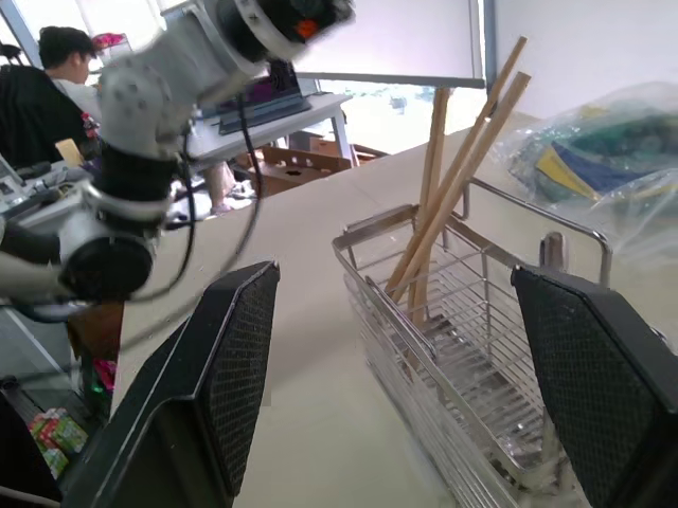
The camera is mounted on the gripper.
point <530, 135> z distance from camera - 590mm
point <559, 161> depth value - 533mm
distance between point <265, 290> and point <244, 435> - 30mm
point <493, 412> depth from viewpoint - 297mm
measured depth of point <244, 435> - 72mm
